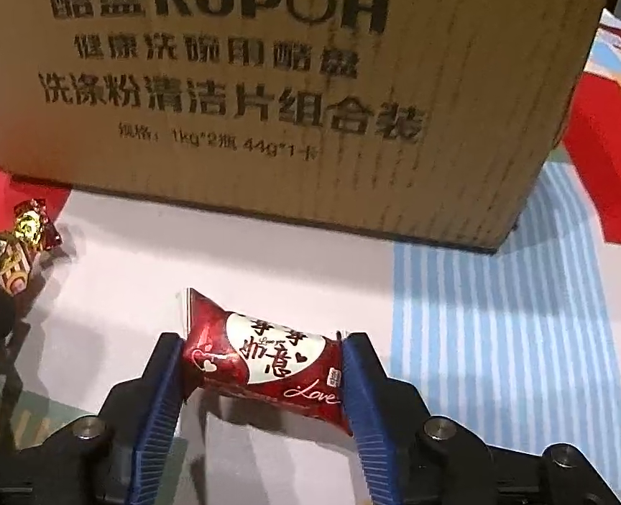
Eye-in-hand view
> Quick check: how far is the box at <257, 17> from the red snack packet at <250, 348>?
8.6 centimeters
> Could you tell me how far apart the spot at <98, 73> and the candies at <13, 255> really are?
7.0 centimeters
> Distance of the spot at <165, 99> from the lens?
13.0 centimeters
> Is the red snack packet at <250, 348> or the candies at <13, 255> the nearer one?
the red snack packet
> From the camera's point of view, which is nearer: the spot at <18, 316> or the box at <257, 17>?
the box at <257, 17>
